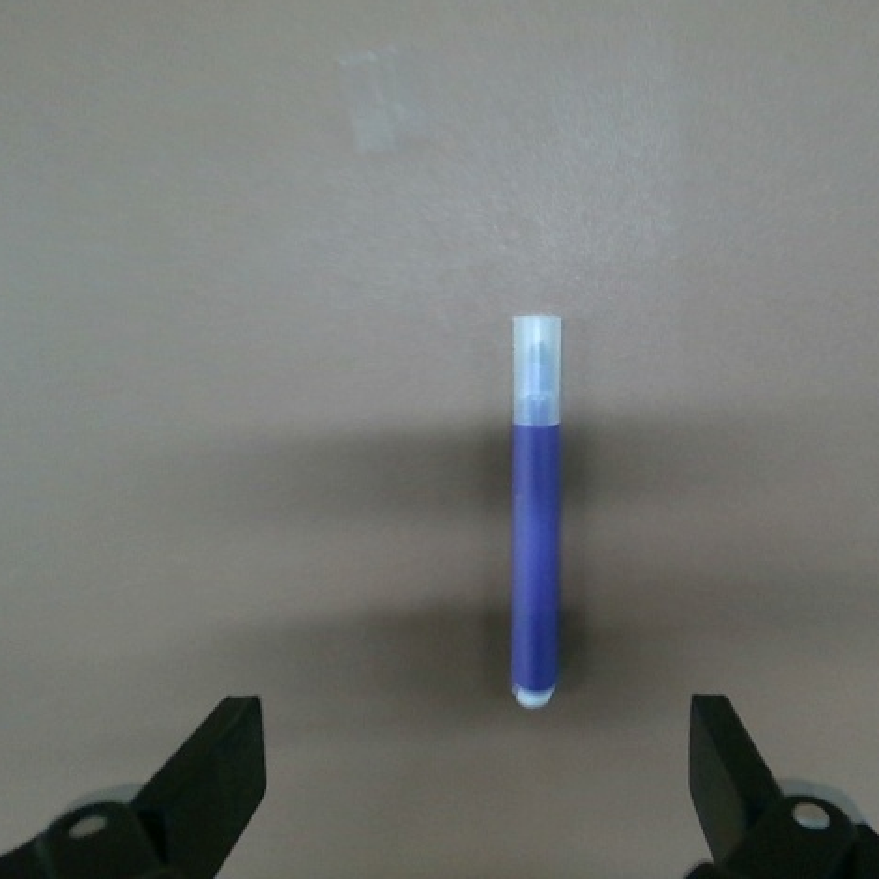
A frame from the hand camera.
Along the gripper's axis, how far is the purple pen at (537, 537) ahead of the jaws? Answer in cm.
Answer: About 8.0cm along the axis.
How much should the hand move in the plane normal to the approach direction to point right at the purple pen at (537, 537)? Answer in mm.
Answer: Move the gripper 15mm to the right and 22mm up.
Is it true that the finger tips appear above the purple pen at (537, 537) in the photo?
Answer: No.
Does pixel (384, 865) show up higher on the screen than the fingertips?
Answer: No.
